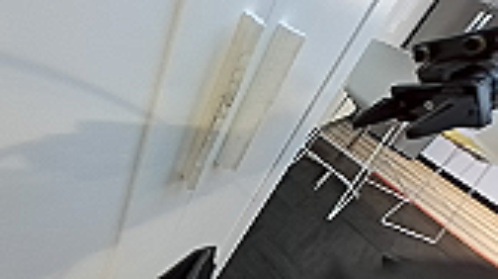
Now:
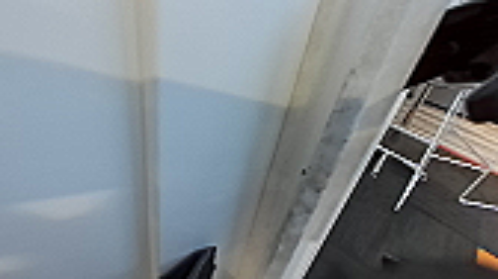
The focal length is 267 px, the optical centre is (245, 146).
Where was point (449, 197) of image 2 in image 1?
[373, 217]
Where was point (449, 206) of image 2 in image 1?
[372, 224]
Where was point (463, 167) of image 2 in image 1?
[388, 194]
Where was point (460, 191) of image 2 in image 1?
[383, 213]
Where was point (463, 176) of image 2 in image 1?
[388, 202]
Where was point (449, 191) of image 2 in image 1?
[374, 212]
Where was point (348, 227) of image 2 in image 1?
[283, 226]
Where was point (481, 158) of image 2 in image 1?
[404, 188]
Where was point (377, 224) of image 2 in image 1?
[310, 228]
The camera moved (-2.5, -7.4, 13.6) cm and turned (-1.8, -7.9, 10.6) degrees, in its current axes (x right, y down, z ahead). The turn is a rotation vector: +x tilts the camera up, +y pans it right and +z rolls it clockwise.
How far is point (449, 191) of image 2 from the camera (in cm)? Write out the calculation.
Match in image 1: (374, 212)
Lens distortion: small
Without the rotation = (374, 212) rotated by (1.8, 7.9, -10.6) degrees = (432, 178)
Disparity in x = 432 - 449 = -17 px
Pixels from centre = 432 - 245 = 187 px
Depth = (focal length × move right - pixels from centre × move ahead) / disparity = (267 × (-2.5) - 187 × 13.6) / (-17) = (-667.5 - 2543.2) / (-17) = -3210.7 / (-17) = 188.9 cm
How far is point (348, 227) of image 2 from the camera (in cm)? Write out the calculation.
Match in image 1: (283, 226)
Lens distortion: small
Without the rotation = (283, 226) rotated by (1.8, 7.9, -10.6) degrees = (335, 208)
Disparity in y = 208 - 227 = -19 px
Pixels from centre = 208 - 146 = 62 px
Depth = (focal length × move down - pixels from centre × move ahead) / disparity = (267 × (-7.4) - 62 × 13.6) / (-19) = (-1975.8 - 843.2) / (-19) = -2819 / (-19) = 148.4 cm
